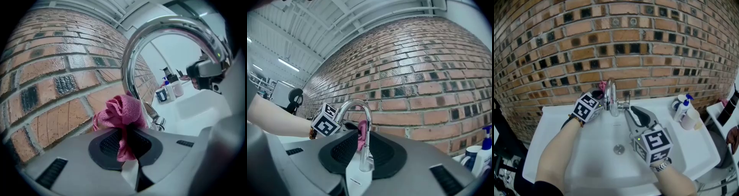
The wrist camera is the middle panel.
Q1. please estimate depth for the point at (396,112)
In cm, please. Leave out the unit.
A1. 26.5

Q2. From the camera, how far is the spout @ (369,119)? In cm, please. Leave out the unit.
A2. 22.2

Q3. How far do you reckon the point at (362,117) is from the spout @ (369,119)? In cm, please. Leave out the unit.
A3. 11.8

